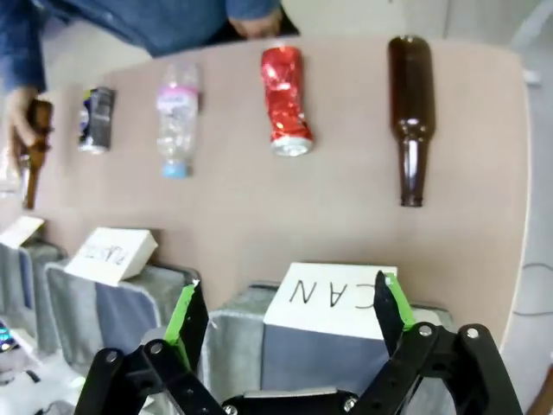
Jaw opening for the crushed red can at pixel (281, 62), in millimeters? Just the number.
42
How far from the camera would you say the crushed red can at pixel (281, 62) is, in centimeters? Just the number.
34.4
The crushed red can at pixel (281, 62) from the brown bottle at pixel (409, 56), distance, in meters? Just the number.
0.150
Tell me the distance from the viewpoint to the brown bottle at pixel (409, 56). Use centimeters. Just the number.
29.6
